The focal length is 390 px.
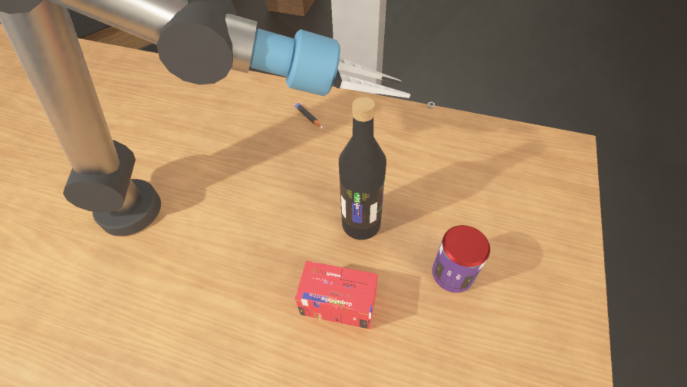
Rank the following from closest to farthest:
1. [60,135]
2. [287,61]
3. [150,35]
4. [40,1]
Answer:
[40,1]
[150,35]
[287,61]
[60,135]

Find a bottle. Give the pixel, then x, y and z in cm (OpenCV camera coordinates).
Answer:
[362, 175], at (2.8, -2.7, 59.5)

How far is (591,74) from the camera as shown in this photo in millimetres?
2422

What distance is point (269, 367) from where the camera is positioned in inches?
24.38

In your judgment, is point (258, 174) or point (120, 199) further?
point (258, 174)

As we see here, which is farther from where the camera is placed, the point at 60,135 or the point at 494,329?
the point at 494,329

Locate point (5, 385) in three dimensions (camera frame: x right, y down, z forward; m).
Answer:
(-0.527, 0.299, 0.614)

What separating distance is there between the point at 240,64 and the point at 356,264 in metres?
0.392

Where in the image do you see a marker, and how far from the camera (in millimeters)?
(307, 114), 936 millimeters

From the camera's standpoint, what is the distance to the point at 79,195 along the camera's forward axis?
66.9 centimetres

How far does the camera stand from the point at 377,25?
1911 millimetres

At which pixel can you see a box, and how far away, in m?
(336,294), 0.607 m

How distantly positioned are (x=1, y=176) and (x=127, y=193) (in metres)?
0.379

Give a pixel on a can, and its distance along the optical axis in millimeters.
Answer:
(460,258), 600 millimeters

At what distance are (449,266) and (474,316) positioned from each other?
0.368 feet

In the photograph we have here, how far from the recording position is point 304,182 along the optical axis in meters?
0.834

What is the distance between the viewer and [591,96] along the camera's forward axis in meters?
2.303

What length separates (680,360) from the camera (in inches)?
57.10

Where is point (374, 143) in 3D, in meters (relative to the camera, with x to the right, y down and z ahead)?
(0.046, -0.074, 0.579)

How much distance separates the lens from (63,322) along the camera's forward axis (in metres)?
0.670

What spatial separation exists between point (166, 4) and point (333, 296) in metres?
0.451
